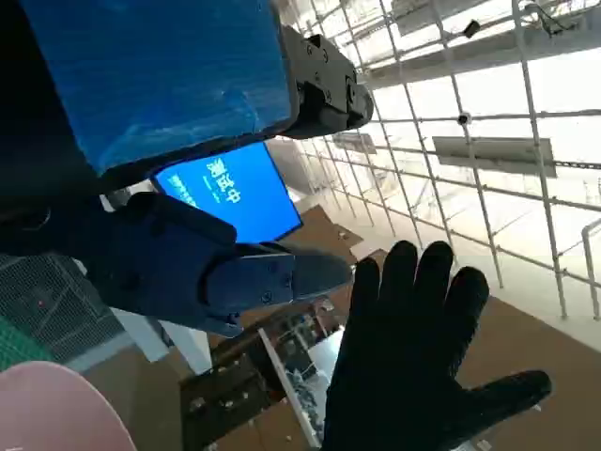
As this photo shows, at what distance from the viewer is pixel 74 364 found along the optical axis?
93.3 cm

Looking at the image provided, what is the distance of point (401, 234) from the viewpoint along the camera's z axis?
4.894 m

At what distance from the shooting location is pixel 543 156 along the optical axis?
2.697 m

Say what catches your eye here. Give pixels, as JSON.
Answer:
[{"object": "bowl", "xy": [57, 409]}]

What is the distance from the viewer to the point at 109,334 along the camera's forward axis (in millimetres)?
968

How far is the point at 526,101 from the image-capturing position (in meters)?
2.609

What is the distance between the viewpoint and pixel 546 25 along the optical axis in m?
2.153

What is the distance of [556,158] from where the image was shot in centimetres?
262.8

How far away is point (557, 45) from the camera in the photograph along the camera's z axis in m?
2.166
